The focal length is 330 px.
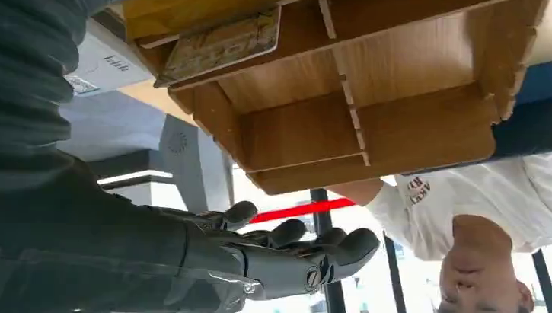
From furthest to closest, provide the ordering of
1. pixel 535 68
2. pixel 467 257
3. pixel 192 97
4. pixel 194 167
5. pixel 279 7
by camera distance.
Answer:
1. pixel 194 167
2. pixel 467 257
3. pixel 535 68
4. pixel 192 97
5. pixel 279 7

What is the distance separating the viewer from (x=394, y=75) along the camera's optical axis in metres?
0.247

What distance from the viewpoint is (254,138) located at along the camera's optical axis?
28.2 centimetres

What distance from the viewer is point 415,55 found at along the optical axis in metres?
0.229

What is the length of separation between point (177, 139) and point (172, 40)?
1.222 metres

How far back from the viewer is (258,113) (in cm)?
28.6

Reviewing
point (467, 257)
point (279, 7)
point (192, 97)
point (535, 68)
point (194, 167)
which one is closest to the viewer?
point (279, 7)

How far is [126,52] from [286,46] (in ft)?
0.461

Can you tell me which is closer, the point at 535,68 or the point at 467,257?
the point at 535,68

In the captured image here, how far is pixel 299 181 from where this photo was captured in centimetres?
28.9

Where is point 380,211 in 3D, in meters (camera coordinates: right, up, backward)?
(0.280, -0.147, -0.871)

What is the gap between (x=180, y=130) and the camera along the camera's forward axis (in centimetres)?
135.8

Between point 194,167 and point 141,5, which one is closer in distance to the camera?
point 141,5

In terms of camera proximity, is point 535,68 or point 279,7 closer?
point 279,7

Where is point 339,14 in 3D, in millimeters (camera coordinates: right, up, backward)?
(34, 75, -171)

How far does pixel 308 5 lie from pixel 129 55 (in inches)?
5.89

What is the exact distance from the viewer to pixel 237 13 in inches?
6.17

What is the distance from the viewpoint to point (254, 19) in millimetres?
152

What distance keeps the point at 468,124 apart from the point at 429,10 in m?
0.128

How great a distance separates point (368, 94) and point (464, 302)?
57.7 centimetres

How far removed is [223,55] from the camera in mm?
138

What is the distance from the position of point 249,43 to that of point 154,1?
65 mm

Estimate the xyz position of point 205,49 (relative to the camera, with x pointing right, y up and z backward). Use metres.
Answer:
(-0.031, 0.048, -0.148)
